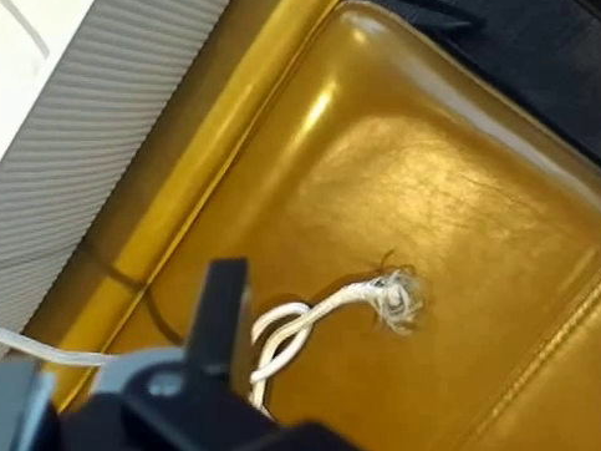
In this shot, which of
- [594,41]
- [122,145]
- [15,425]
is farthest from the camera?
[594,41]

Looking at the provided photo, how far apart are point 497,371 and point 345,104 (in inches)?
7.40

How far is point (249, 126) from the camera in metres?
0.561

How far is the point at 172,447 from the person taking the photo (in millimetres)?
104

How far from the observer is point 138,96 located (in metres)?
0.507

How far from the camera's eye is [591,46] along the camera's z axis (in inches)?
48.20

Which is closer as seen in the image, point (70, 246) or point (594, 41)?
point (70, 246)

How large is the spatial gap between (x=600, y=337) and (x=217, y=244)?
0.242 meters

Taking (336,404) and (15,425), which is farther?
(336,404)

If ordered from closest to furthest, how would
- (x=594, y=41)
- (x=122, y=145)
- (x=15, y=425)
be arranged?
(x=15, y=425), (x=122, y=145), (x=594, y=41)

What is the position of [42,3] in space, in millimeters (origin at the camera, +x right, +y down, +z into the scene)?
(-163, -141, 581)

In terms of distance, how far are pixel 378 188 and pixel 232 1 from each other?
14.3 centimetres

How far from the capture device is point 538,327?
1.802 ft

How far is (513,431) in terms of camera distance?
0.559 metres

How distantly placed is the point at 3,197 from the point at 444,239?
255 millimetres

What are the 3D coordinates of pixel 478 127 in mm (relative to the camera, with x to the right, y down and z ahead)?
(107, -59, 542)

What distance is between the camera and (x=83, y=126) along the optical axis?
472 mm

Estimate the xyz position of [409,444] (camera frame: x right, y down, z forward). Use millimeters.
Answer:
(69, 137, 574)

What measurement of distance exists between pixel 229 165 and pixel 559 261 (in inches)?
8.26

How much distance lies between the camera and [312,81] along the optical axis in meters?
0.551

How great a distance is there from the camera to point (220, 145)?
0.561 metres

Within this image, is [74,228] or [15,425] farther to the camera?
[74,228]

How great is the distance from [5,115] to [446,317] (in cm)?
31.0
